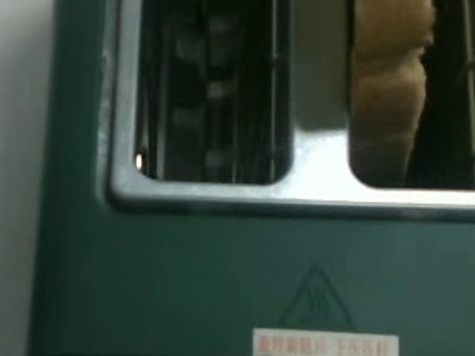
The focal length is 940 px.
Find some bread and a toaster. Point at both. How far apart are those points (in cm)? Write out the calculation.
Bread: pixel (393, 50), depth ≈ 21.1 cm
Toaster: pixel (177, 302), depth ≈ 20.4 cm
Gap in the image plane ≈ 7.4 cm
Depth gap = 21.1 − 20.4 = 0.7 cm
Distance = √(gap in the image plane² + depth gap²) = √(7.4² + 0.7²) = 7.4 cm
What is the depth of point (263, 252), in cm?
20.7
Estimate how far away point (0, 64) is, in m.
0.39
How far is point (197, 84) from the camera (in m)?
0.25
